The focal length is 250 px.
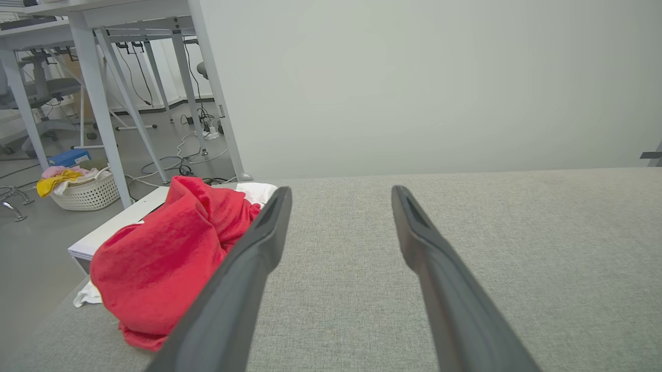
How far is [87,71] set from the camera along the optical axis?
0.791m

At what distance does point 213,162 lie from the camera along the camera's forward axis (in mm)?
1554

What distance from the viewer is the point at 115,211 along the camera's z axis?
1.103 meters

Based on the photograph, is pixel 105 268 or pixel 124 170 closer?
pixel 105 268

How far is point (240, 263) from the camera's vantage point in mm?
67

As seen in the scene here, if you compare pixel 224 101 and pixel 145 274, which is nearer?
pixel 145 274

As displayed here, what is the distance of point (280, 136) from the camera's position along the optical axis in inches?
27.90

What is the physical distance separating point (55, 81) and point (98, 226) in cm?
175.7

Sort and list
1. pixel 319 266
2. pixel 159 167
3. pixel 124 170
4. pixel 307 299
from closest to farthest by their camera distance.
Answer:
pixel 307 299, pixel 319 266, pixel 159 167, pixel 124 170

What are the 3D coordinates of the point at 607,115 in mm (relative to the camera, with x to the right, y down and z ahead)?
(712, -158, 606)

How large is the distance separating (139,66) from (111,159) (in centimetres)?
202.1

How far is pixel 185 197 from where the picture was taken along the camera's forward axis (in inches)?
9.52

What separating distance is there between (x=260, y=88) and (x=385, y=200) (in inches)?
17.79

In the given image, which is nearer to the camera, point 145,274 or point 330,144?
point 145,274

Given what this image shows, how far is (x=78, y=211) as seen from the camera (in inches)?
44.46

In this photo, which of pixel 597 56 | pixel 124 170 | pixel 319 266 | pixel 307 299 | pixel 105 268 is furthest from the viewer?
pixel 124 170

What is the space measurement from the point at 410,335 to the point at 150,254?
0.787 ft

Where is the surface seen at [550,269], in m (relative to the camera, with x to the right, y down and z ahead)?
(0.235, 0.098, 0.258)

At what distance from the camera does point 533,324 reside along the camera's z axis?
0.214 meters

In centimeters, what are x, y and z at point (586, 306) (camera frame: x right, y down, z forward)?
(24.0, 12.1, 22.0)

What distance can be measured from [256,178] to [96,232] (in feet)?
1.545

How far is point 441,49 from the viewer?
56.5cm

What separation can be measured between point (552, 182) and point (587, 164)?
43.2 cm
